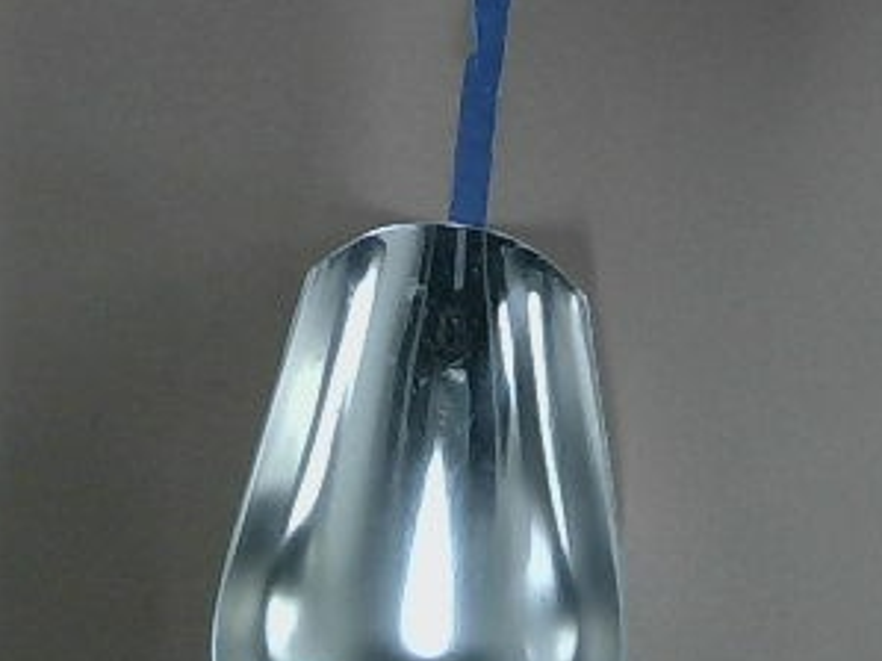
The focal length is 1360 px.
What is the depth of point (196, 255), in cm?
36.5
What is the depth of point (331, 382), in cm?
34.3
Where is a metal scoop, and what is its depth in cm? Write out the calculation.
Pixel: (417, 635)
Opposite edges: (228, 554), (617, 554)
Apparent size = 617 − 228 = 389 px
True size ≈ 9.8 cm
Distance = focal length × true size / apparent size = 1360 × 9.8 / 389 = 34.3 cm
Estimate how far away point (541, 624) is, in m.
0.34
